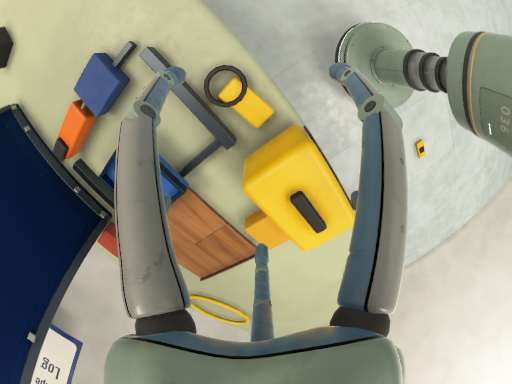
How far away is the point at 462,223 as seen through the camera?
1.64 metres

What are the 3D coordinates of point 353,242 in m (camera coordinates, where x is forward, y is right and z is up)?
(0.045, 0.024, -0.012)

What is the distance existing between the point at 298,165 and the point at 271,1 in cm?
102.0

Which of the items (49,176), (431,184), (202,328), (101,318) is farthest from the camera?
(202,328)

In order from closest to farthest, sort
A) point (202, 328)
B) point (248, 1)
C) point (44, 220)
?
point (44, 220) → point (248, 1) → point (202, 328)

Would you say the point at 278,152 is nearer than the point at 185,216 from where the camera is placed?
Yes

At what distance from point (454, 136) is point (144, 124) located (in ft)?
6.56

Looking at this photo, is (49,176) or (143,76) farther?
(49,176)

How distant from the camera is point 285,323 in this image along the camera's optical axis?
955 mm

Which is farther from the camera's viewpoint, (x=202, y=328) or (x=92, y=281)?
(x=202, y=328)

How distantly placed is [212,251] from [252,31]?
1.03 meters

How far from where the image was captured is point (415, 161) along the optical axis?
121.3cm

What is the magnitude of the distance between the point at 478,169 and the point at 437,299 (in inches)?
59.04

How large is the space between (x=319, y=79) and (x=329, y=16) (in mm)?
383

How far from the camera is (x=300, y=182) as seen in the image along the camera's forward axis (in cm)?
32.0

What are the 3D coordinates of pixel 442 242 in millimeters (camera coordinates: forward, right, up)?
(1790, 2401, -650)

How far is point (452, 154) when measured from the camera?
45.48 inches

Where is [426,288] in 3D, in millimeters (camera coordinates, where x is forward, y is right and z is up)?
(1613, 2006, -1135)

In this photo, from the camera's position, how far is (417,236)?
1690 mm

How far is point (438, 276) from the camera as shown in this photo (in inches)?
62.32

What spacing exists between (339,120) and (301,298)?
976mm

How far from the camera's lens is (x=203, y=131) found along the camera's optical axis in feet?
1.29

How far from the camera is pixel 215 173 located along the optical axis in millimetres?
446
